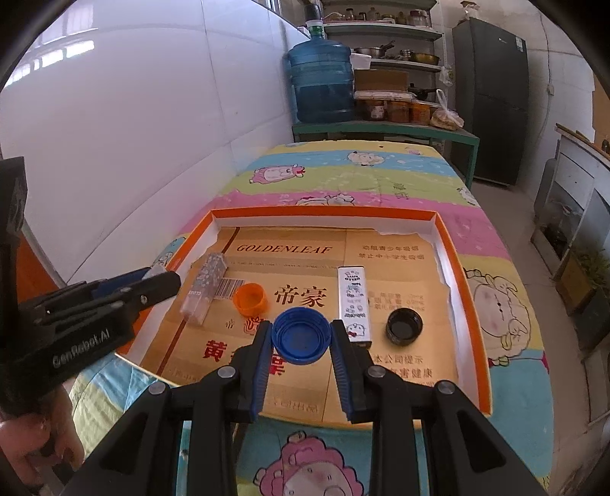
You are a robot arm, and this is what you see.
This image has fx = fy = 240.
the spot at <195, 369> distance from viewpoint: 173 mm
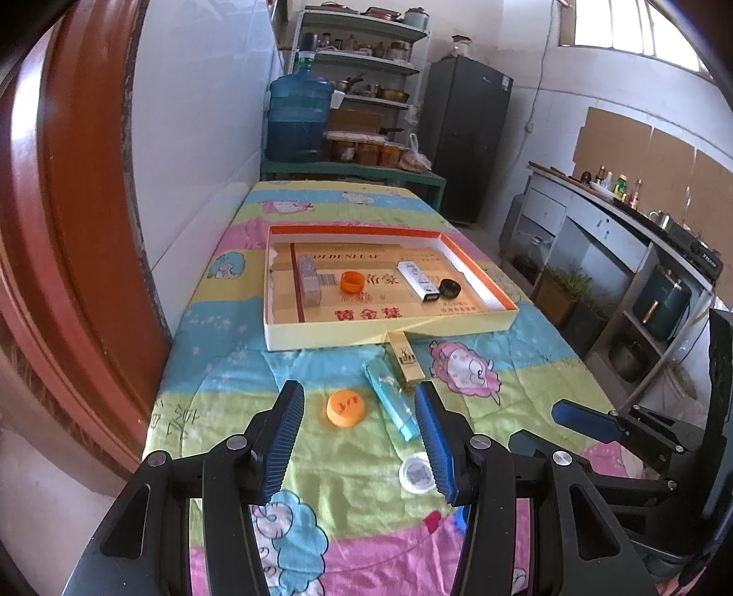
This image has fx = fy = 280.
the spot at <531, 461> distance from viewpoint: 68 mm
